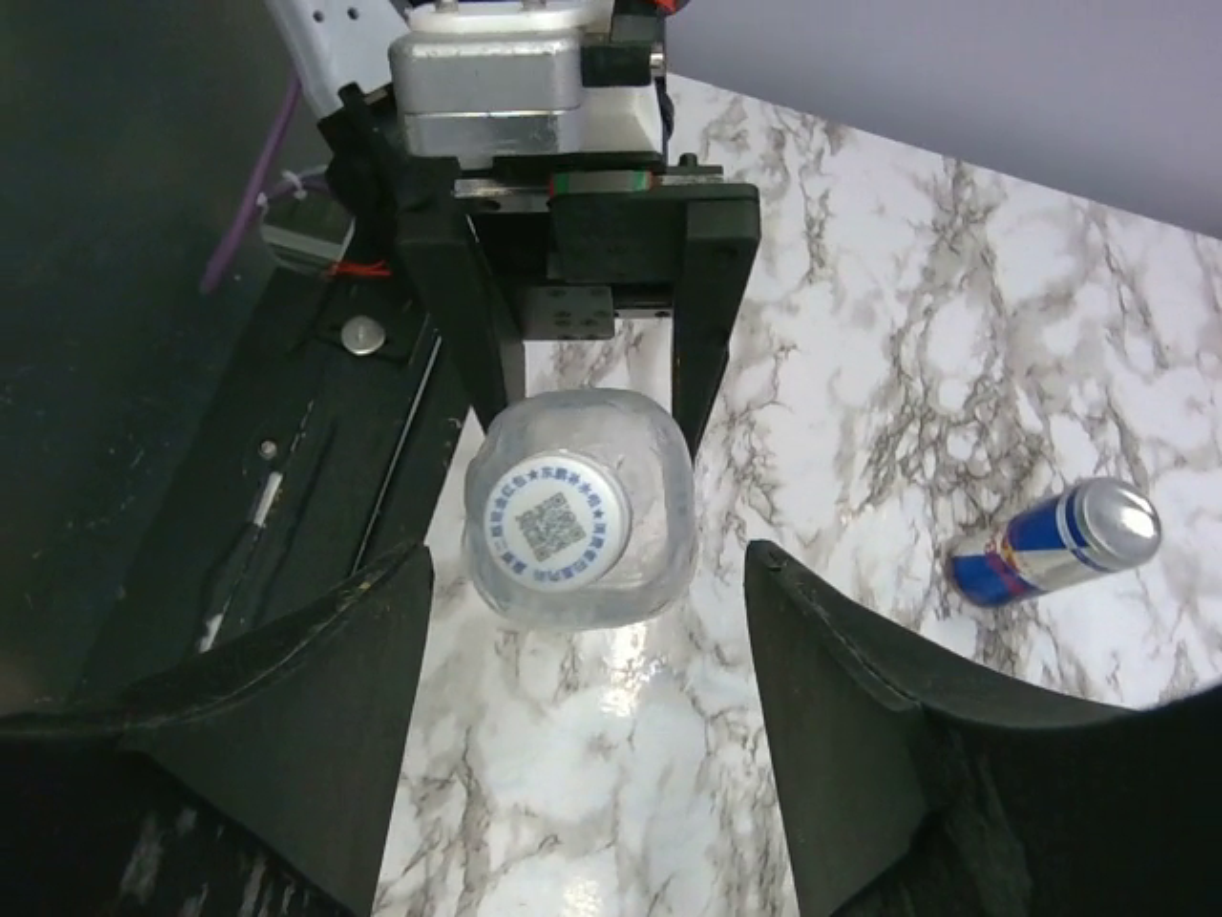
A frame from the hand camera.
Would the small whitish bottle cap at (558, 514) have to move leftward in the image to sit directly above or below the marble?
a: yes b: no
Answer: b
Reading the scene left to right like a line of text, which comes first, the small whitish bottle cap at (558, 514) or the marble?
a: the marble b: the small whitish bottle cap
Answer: b
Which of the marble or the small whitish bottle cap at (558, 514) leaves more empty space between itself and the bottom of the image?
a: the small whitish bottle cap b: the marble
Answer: b
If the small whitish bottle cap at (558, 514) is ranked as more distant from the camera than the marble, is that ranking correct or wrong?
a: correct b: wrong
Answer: b
